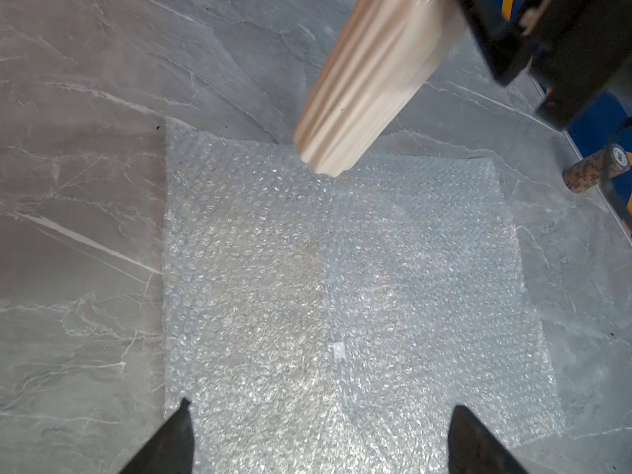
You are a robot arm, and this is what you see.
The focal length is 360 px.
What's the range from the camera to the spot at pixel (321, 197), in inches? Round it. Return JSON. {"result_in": 14}
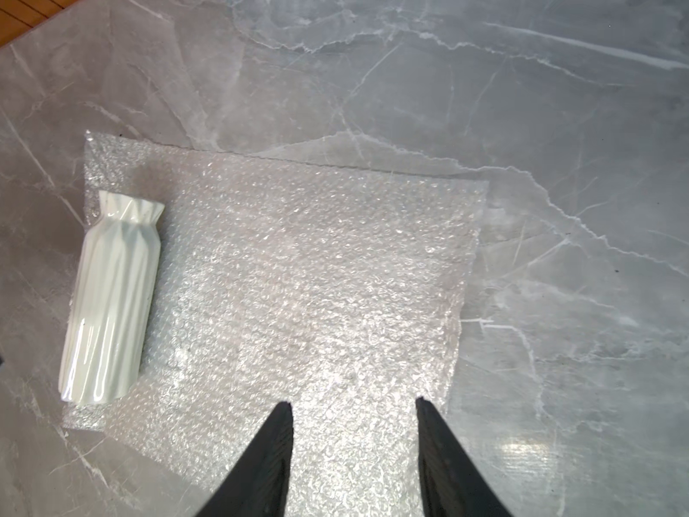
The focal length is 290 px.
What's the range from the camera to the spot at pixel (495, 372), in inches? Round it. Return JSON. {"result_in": 8}
